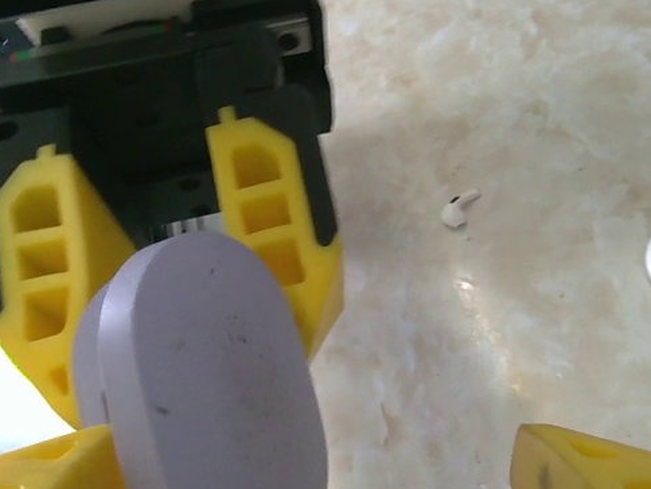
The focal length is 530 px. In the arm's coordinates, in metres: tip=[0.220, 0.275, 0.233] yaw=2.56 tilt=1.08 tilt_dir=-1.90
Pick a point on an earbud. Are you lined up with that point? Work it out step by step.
Earbud: pixel (459, 206)
Spot straight below the gripper: (338, 460)
Offset right in the image: about 0.008 m
Offset up in the image: about 0.199 m
Image right, in the arm's axes = (cos(yaw), sin(yaw)) = (cos(2.56), sin(2.56)) = (-0.836, 0.549)
Image up, in the arm's axes = (-sin(yaw), cos(yaw)) = (-0.549, -0.836)
Move = offset right * image right + offset up * image up = 0.008 * (-0.836, 0.549) + 0.199 * (-0.549, -0.836) = (-0.116, -0.162) m
Goal = tip + move = (0.220, 0.275) + (-0.116, -0.162) = (0.104, 0.113) m
Distance to move = sqrt((-0.116)^2 + (-0.162)^2) = 0.199 m
Lined up (within 0.02 m)? 0.199 >= 0.02, so no
